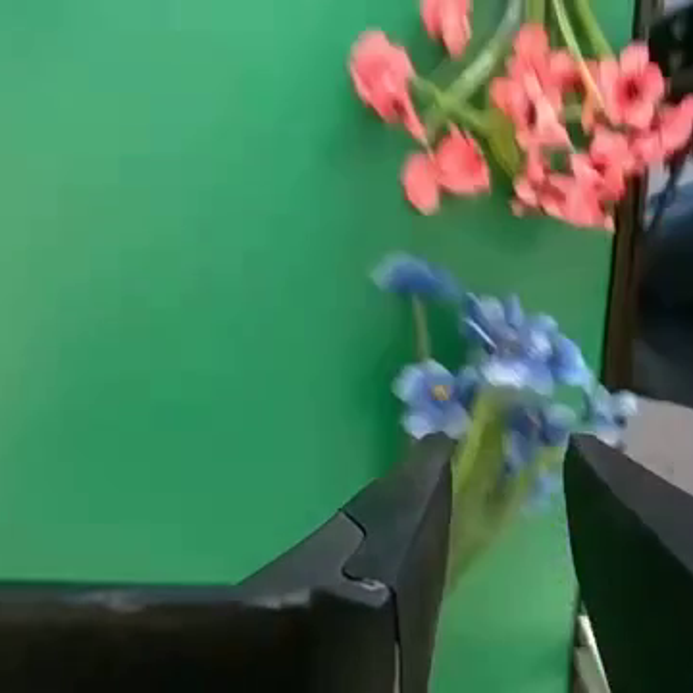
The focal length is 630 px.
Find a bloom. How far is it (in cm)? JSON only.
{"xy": [382, 70], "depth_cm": 26.4}
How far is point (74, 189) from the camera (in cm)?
22.0
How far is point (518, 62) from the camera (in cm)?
28.4
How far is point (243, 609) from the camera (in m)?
0.036
